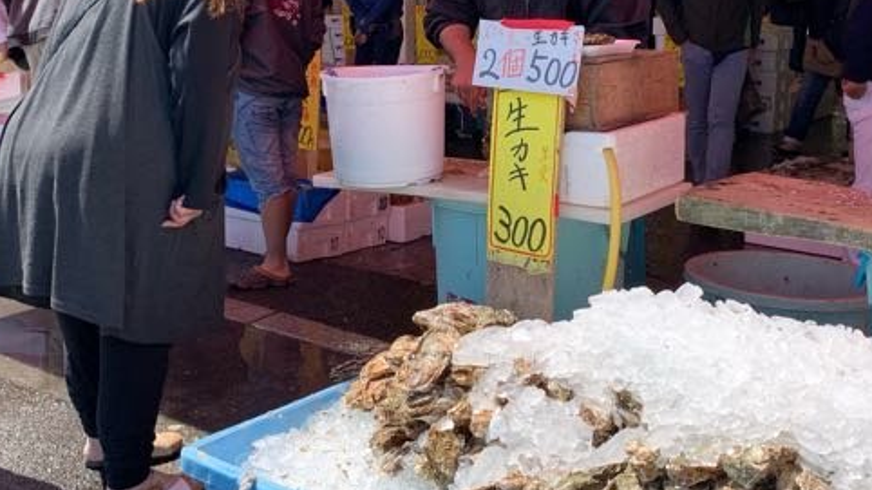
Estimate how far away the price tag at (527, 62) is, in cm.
297.3
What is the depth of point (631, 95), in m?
3.178
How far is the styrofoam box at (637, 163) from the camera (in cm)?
306.1
